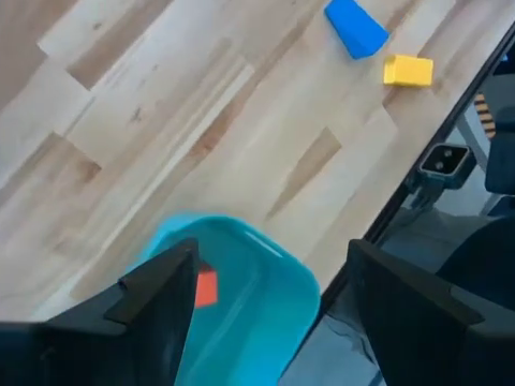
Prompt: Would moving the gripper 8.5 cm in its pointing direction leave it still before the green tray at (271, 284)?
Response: Yes

